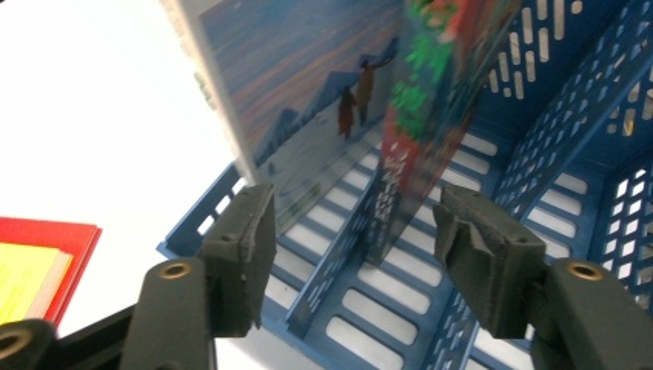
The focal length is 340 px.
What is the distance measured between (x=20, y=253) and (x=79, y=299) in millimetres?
54

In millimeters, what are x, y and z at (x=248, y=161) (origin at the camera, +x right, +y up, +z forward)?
(-44, 14, 192)

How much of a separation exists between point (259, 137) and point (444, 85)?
0.107m

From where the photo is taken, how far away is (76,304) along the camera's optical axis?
0.257 metres

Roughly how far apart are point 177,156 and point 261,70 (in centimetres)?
20.2

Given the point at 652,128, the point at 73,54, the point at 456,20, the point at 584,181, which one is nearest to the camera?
the point at 456,20

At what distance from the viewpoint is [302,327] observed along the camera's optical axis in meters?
0.215

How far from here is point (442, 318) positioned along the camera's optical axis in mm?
240

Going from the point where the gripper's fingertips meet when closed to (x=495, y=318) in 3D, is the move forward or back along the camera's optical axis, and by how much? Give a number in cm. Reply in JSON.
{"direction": "back", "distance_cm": 3.9}

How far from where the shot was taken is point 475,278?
0.262ft

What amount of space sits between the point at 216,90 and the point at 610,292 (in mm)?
145

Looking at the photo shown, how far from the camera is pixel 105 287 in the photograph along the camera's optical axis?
0.863ft

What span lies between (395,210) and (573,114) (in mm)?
110

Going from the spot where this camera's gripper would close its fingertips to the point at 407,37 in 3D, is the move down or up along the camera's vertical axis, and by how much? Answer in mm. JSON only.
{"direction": "up", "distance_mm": 49}

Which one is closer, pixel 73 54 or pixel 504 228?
pixel 504 228

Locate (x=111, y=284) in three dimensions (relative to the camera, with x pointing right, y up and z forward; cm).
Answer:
(-17.1, -7.9, 26.4)

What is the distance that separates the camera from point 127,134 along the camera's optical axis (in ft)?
1.116

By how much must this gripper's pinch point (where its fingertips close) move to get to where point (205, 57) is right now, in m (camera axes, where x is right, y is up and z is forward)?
(-0.057, 0.058, 0.021)

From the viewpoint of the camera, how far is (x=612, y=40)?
18.1 centimetres

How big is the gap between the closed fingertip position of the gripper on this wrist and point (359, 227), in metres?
0.126

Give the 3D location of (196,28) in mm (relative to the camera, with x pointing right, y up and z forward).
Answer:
(-48, 58, 124)

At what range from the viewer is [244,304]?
70 mm

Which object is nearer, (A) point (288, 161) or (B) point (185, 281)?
(B) point (185, 281)

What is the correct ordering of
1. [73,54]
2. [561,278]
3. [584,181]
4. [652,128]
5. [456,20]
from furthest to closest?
[73,54]
[584,181]
[652,128]
[456,20]
[561,278]

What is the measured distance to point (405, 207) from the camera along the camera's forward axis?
20.0cm

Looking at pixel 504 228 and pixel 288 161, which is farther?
pixel 288 161

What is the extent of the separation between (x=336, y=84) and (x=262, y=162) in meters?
0.069
